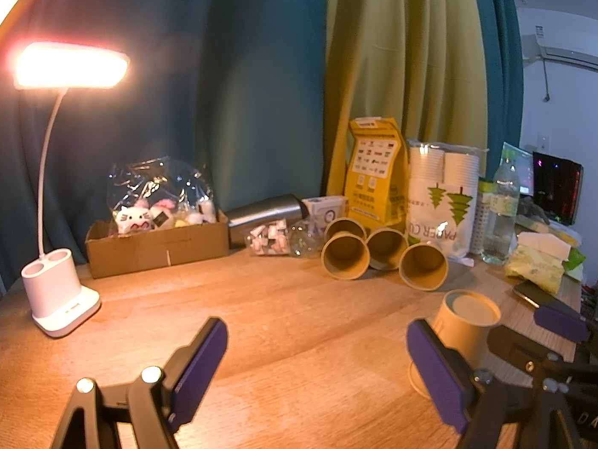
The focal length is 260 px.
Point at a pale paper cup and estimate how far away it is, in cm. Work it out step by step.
Location: (339, 225)
Endpoints: (325, 229), (363, 228)
Span in pixels = √((363 − 325)² + (229 − 228)²) = 38 px
Real span ≈ 6.8 cm
Distance from the camera = focal length × real span / span in pixels = 260 × 6.8 / 38 = 46.5 cm
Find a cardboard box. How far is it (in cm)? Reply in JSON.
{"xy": [136, 252], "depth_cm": 34.8}
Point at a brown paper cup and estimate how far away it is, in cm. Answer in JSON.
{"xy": [424, 265], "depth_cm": 38.7}
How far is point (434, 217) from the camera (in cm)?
46.3
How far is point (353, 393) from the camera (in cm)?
19.8
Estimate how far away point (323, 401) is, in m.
0.19
